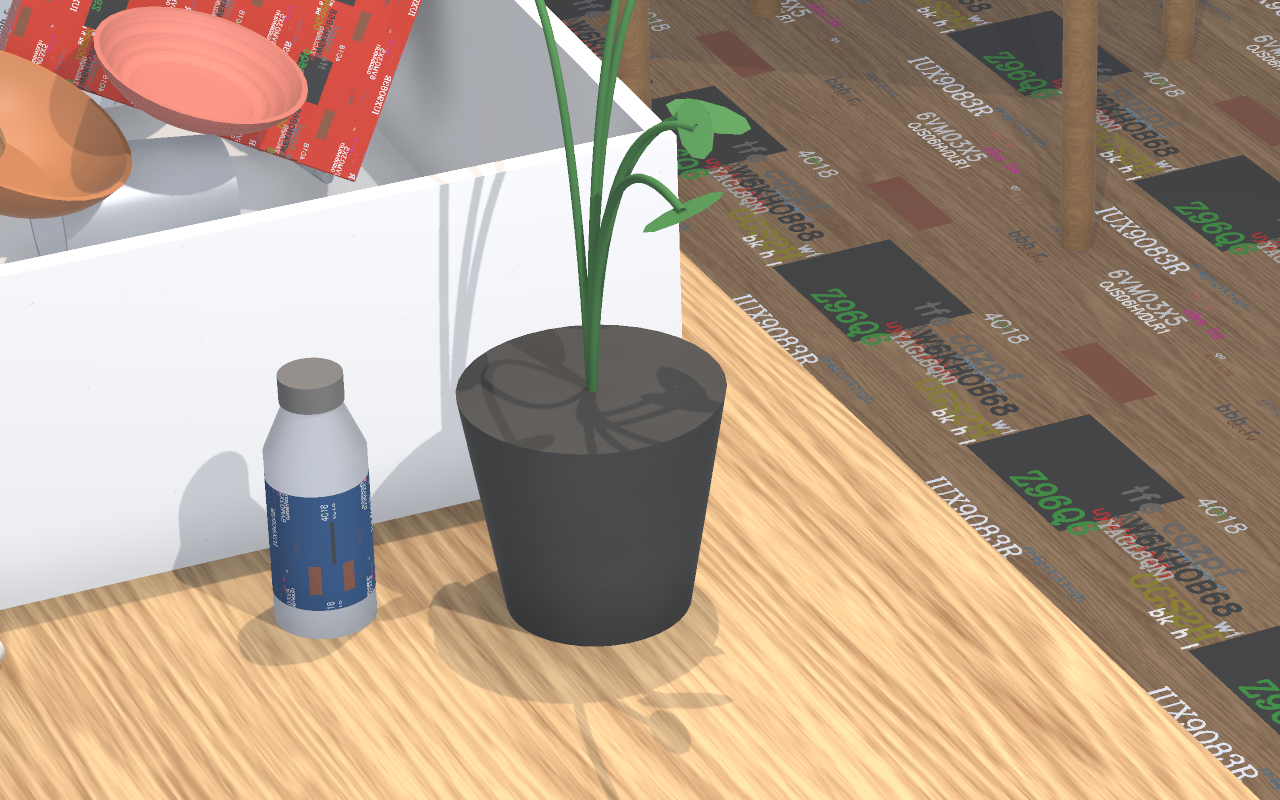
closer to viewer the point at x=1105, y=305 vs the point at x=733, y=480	The point at x=733, y=480
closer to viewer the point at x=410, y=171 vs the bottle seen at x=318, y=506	The bottle seen at x=318, y=506
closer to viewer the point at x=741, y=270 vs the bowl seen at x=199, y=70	The bowl seen at x=199, y=70
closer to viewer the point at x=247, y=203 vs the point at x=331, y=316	The point at x=331, y=316
